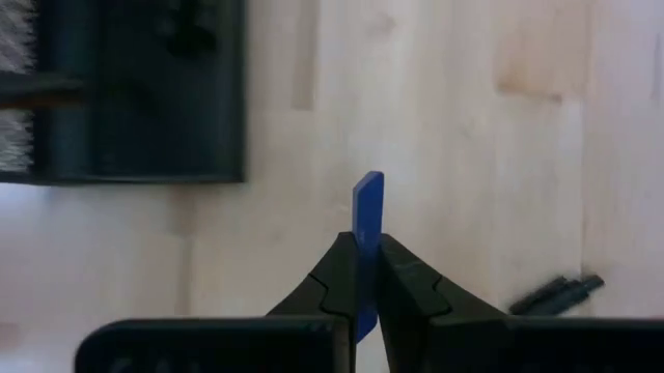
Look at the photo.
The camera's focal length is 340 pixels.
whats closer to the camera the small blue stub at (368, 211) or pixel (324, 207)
small blue stub at (368, 211)
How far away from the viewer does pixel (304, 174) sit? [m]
0.144
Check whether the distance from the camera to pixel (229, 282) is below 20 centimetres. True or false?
True
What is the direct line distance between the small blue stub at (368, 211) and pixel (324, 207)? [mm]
47
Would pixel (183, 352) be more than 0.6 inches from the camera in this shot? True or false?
True
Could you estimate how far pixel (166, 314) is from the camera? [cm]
14.1
